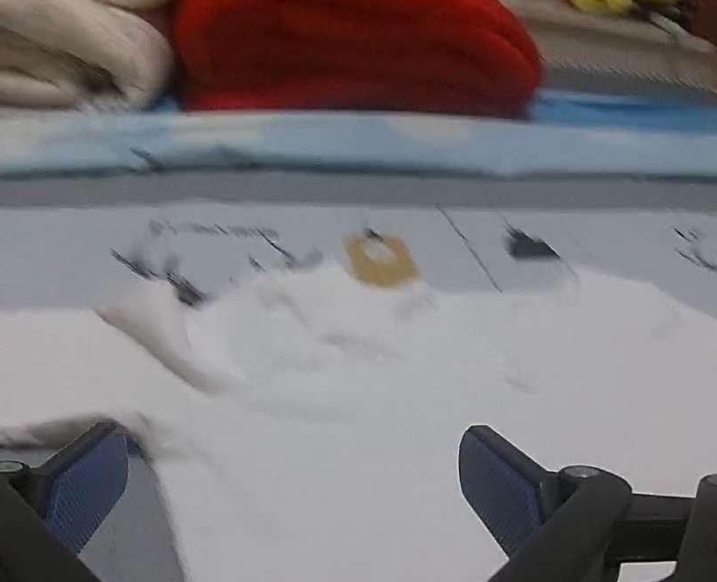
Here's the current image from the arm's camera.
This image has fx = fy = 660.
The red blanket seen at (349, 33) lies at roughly 35.6 inches from the camera.
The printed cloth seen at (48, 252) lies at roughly 22.5 inches from the camera.
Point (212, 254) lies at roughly 23.7 inches from the camera.
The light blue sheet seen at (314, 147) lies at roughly 32.2 inches from the camera.
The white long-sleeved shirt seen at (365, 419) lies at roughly 17.1 inches from the camera.
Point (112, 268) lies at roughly 22.1 inches from the camera.
